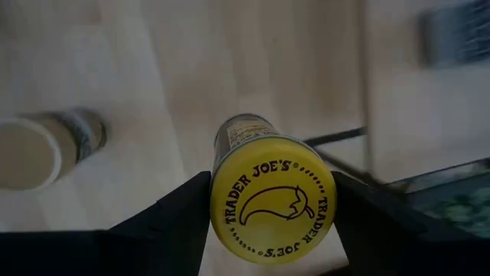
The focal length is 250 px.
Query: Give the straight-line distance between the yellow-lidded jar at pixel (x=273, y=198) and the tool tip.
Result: 2.2 cm
